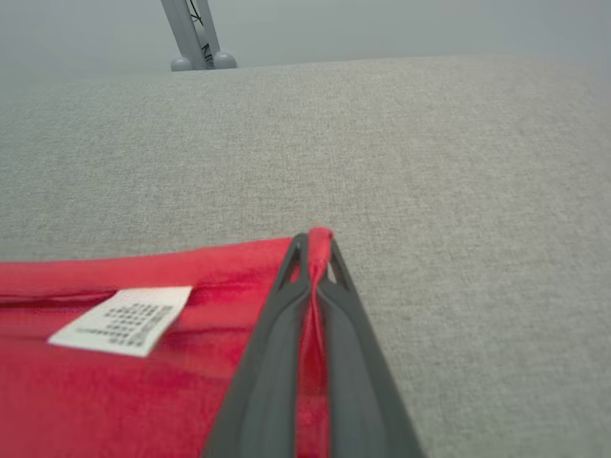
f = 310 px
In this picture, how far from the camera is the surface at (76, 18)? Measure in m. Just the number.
0.485

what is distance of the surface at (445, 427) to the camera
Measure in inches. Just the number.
4.4

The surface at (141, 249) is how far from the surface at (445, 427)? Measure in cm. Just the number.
15.9

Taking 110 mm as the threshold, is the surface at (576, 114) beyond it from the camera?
yep

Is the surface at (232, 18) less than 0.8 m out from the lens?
yep

